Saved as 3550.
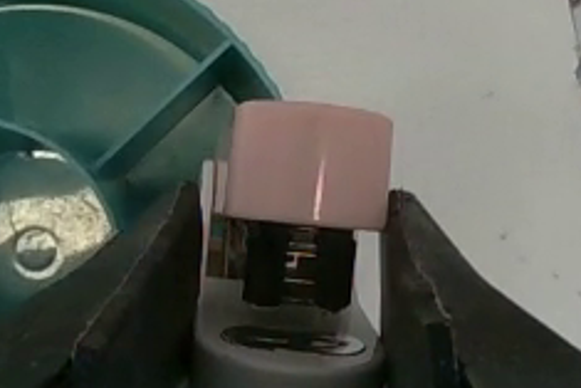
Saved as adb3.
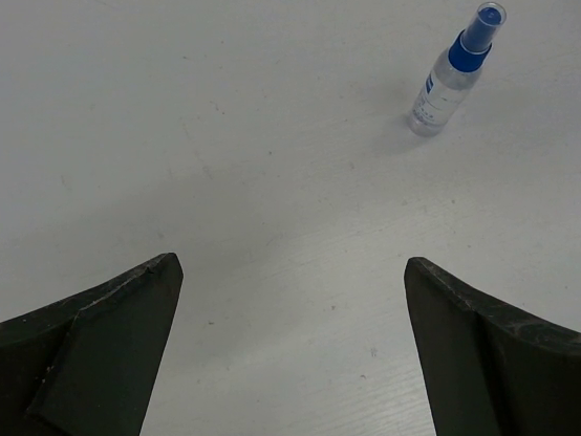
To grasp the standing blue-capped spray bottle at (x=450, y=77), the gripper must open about 3.0cm.
